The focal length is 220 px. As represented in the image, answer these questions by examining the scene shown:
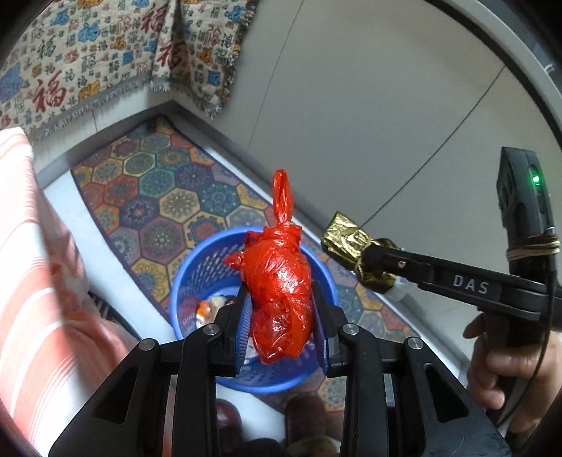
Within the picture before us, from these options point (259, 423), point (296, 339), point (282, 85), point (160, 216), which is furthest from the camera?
point (160, 216)

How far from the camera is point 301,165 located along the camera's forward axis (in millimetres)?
563

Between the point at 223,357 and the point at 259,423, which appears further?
the point at 259,423

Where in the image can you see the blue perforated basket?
[197, 271]

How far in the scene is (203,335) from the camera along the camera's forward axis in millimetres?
74

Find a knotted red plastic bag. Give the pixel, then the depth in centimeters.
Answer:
(281,285), 10.6 centimeters

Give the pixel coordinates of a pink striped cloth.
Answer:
(39, 267)

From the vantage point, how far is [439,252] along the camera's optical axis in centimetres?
37.7

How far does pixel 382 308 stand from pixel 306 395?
33.9cm

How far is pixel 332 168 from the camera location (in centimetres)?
49.9

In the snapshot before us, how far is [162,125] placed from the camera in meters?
0.751

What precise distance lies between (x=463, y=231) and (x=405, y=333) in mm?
390

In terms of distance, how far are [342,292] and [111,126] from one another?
91.0cm

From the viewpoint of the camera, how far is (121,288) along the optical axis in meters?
0.461

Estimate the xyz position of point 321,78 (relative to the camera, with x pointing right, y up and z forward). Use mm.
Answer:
(99, 357, 394)

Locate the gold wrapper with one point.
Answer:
(346, 239)

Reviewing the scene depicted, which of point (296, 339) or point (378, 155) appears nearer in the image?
point (296, 339)

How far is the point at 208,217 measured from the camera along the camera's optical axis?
2.048 feet

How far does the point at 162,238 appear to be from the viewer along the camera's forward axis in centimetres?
55.8

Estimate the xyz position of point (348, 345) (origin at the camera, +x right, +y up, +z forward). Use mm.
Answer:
(26, -39, 71)

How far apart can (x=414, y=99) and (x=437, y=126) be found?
0.069 meters
